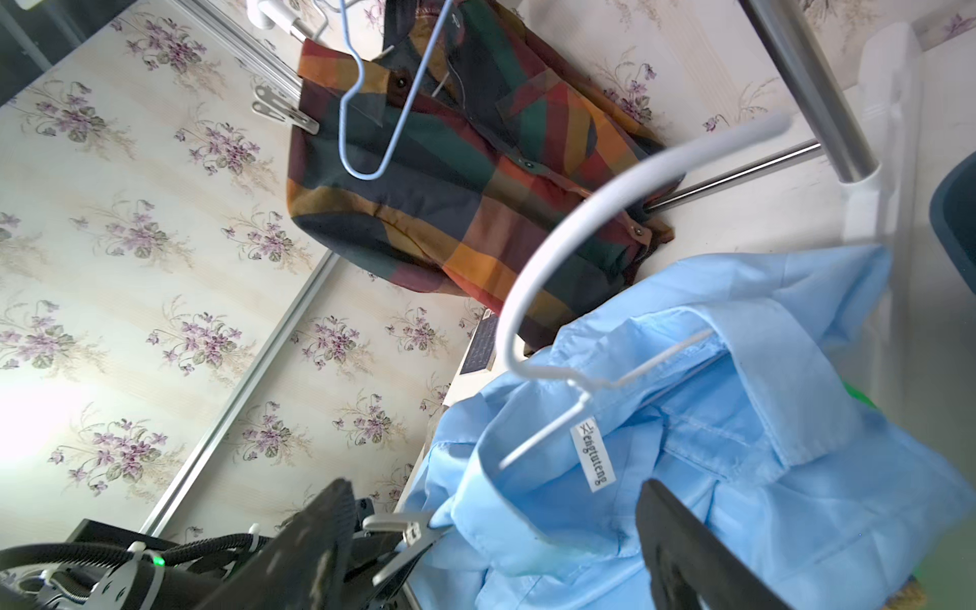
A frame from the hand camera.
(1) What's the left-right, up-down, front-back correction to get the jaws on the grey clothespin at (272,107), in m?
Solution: left by 0.199, up by 0.098, forward by 0.283
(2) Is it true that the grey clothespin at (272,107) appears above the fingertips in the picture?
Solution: yes
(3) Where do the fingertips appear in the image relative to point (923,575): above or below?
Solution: above
